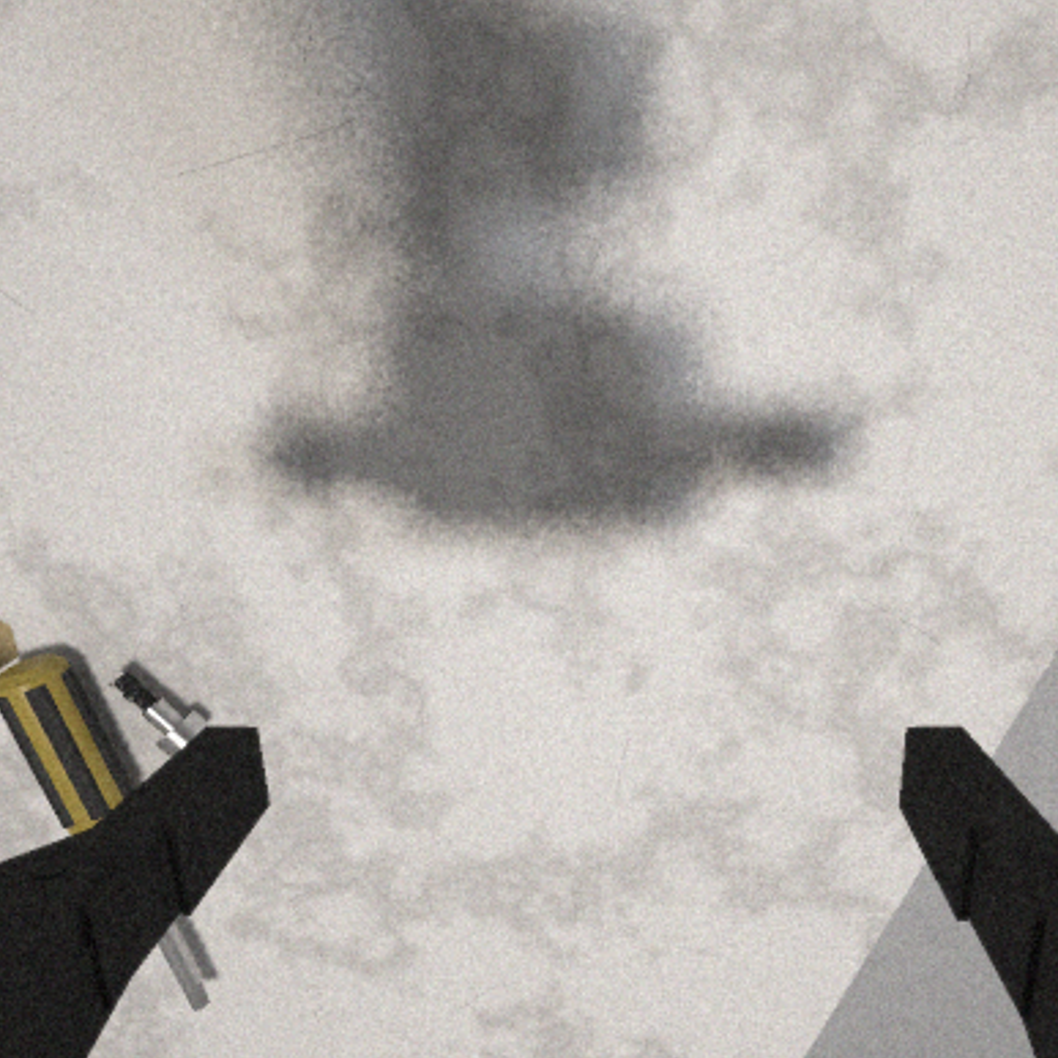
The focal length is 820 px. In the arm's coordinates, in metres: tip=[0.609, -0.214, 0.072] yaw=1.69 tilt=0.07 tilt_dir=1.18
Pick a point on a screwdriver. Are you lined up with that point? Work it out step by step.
Screwdriver: at (75, 766)
Spot straight below the gripper: (584, 507)
Offset right in the picture ≈ -0.163 m
Offset up in the picture ≈ -0.076 m
Picture right, in the arm's axes = (cos(yaw), sin(yaw)) = (cos(1.69), sin(1.69)) = (-0.119, 0.993)
Picture up, in the arm's axes = (-sin(yaw), cos(yaw)) = (-0.993, -0.119)
Move = offset right × picture right + offset up × picture up = -0.163 × (-0.119, 0.993) + (-0.076) × (-0.993, -0.119) = (0.095, -0.153) m
Goal = tip + move = (0.609, -0.214) + (0.095, -0.153) = (0.704, -0.367) m
Distance to move = √(0.095² + (-0.153)²) = 0.180 m
Lined up (within 0.02 m)? 0.180 ≥ 0.02, so no
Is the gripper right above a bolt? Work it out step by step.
Bolt: at (159, 714)
Spot straight below the gripper: (584, 507)
Offset right in the picture ≈ -0.140 m
Offset up in the picture ≈ -0.064 m
Picture right, in the arm's axes = (cos(yaw), sin(yaw)) = (cos(1.69), sin(1.69)) = (-0.119, 0.993)
Picture up, in the arm's axes = (-sin(yaw), cos(yaw)) = (-0.993, -0.119)
Move = offset right × picture right + offset up × picture up = -0.140 × (-0.119, 0.993) + (-0.064) × (-0.993, -0.119) = (0.080, -0.131) m
Goal = tip + move = (0.609, -0.214) + (0.080, -0.131) = (0.689, -0.345) m
Distance to move = √(0.080² + (-0.131)²) = 0.153 m
Lined up (within 0.02 m)? 0.153 ≥ 0.02, so no
